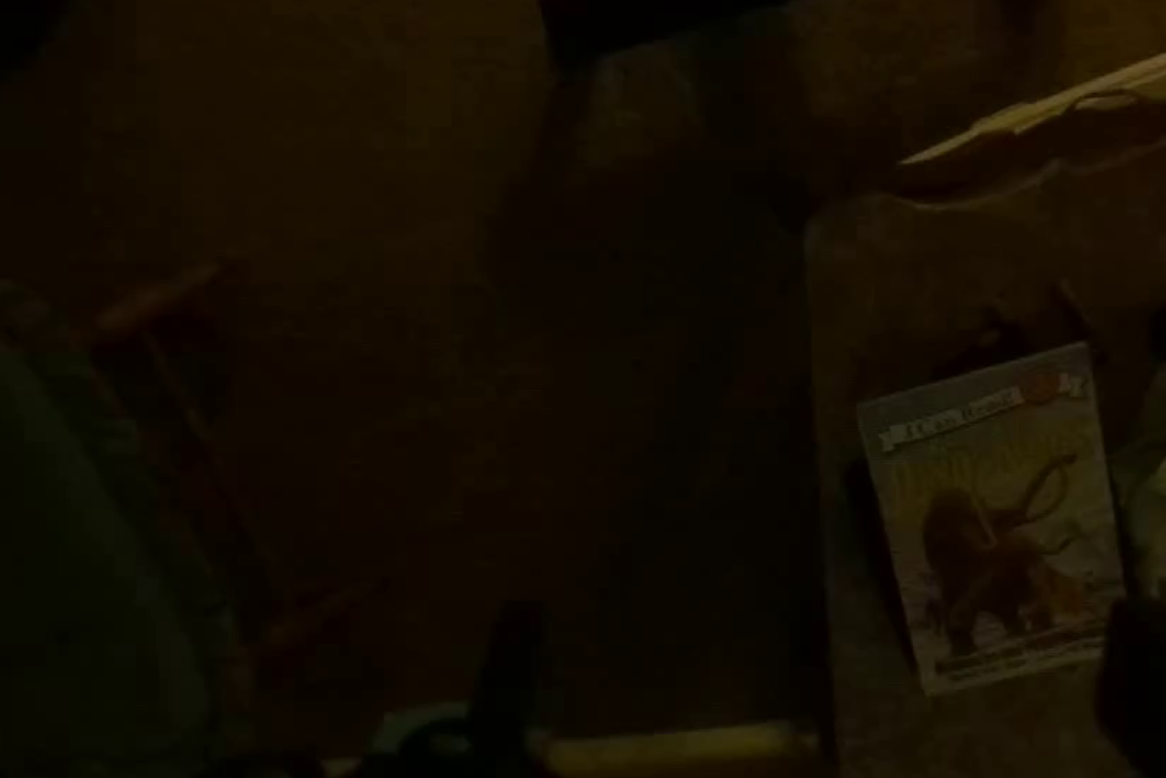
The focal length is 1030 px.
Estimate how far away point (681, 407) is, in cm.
130.5
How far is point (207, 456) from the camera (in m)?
1.317
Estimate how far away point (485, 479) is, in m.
1.368
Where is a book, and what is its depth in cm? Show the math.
Position in the image: (985, 450)
Opposite edges: (888, 545), (1111, 496)
Apparent size = sqrt((1111 - 888)^2 + (545 - 496)^2) = 228 px
Physical size: about 15.2 cm
Distance from the camera = focal length * physical size / apparent size = 1030 * 15.2 / 228 = 68.7 cm
